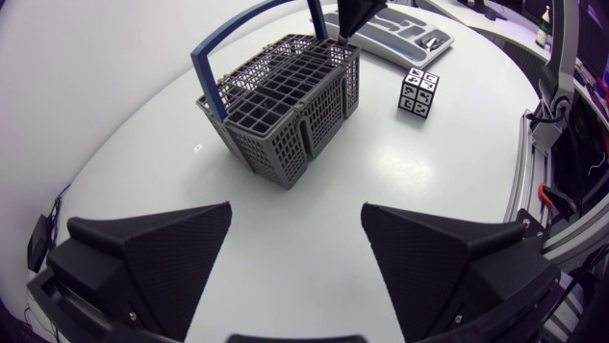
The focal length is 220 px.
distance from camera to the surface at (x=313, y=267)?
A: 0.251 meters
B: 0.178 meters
A
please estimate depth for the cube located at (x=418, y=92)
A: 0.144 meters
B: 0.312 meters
B
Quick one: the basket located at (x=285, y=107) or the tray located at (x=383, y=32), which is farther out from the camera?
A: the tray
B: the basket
A
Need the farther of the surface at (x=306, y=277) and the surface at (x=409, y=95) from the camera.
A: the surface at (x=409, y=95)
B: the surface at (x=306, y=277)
A
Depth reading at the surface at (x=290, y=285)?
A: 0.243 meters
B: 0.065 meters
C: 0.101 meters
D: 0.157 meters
A
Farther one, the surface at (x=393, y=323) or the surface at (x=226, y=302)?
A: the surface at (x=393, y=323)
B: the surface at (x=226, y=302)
B
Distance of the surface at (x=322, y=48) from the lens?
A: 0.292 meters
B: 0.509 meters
A
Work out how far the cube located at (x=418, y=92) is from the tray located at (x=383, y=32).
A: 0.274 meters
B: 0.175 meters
A
